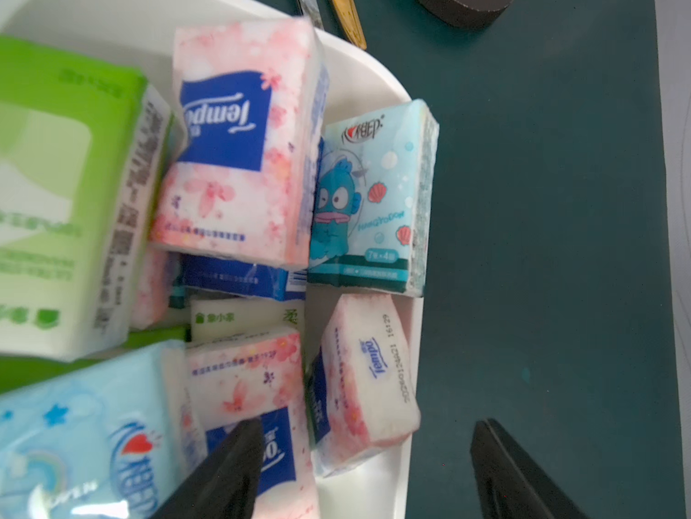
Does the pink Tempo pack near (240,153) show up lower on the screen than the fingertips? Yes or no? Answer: No.
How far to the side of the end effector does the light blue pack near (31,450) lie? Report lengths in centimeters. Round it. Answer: With respect to the gripper tips, the lateral displacement of the light blue pack near (31,450) is 9 centimeters to the left.
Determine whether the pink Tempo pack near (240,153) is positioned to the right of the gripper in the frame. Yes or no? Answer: no
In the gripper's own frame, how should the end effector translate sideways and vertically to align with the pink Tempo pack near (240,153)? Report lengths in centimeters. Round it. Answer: Aligning the claw with the pink Tempo pack near (240,153) in the tool frame takes 4 centimeters to the left and 7 centimeters up.
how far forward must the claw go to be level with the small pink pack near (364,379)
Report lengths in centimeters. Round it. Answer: The forward distance from the fingertips along the tool axis to the small pink pack near (364,379) is 3 centimeters.
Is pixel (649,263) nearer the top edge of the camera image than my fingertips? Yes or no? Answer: Yes.
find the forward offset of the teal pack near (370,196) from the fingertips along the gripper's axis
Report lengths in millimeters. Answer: The axial distance from the jaws to the teal pack near (370,196) is 69 millimeters.
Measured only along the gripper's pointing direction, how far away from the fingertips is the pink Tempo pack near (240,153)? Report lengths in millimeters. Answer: Projected onto the approach axis, the distance from the fingertips to the pink Tempo pack near (240,153) comes to 41 millimeters.
